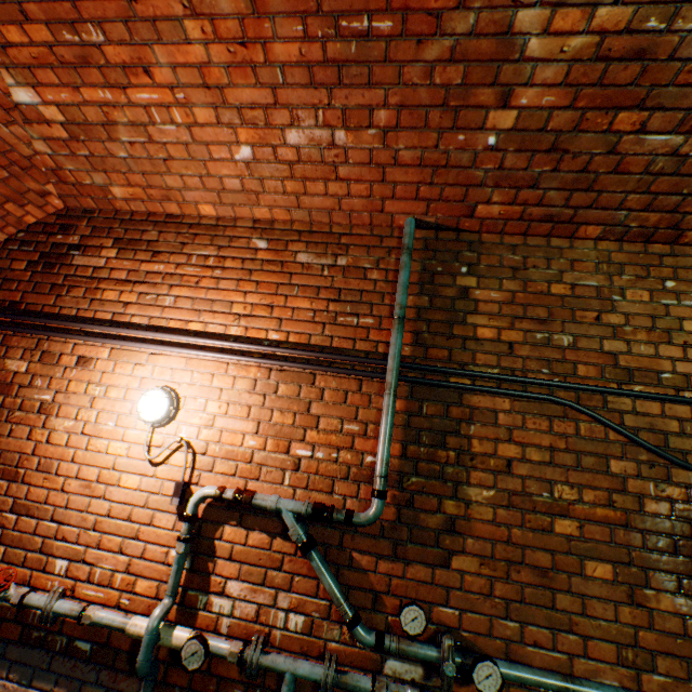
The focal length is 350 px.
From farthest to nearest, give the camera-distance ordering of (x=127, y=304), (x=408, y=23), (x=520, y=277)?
1. (x=127, y=304)
2. (x=520, y=277)
3. (x=408, y=23)

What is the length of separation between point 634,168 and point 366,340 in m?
1.83

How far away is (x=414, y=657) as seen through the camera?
6.00 feet

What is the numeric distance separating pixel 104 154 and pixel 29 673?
3.30 m

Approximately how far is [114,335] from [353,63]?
2.39m

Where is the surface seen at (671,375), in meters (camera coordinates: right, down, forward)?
(1.98, 0.18, 2.10)

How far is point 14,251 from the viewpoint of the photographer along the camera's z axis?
2941 millimetres

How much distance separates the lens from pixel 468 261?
2.47 meters

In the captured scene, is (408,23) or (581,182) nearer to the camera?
(408,23)

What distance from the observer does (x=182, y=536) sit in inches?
80.0

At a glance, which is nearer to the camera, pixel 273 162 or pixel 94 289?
pixel 273 162

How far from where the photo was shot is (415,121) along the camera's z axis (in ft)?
6.37

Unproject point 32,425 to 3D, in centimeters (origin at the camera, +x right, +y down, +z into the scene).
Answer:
(-222, 56, 245)

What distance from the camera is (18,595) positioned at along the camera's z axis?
6.67 feet

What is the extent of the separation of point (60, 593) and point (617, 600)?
3.11 metres

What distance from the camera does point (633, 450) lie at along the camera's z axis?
2006 millimetres

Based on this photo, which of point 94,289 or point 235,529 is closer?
point 235,529

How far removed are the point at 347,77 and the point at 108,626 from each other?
3267mm

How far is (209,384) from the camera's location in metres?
2.40

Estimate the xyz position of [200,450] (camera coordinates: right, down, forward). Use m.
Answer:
(-0.96, 0.69, 2.27)

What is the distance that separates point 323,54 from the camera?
1736 millimetres

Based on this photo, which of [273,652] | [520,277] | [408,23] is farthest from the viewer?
[520,277]

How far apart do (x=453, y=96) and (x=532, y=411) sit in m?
1.83
